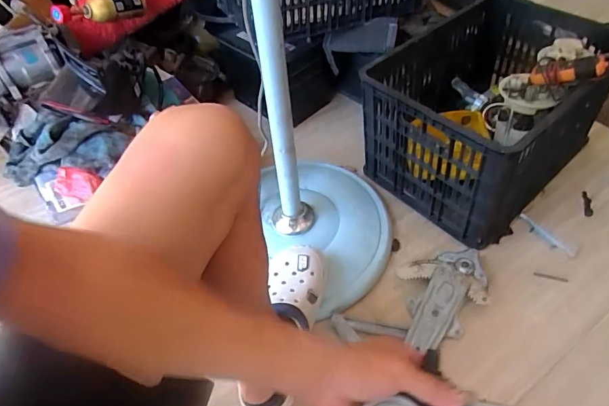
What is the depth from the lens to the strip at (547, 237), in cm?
85.7
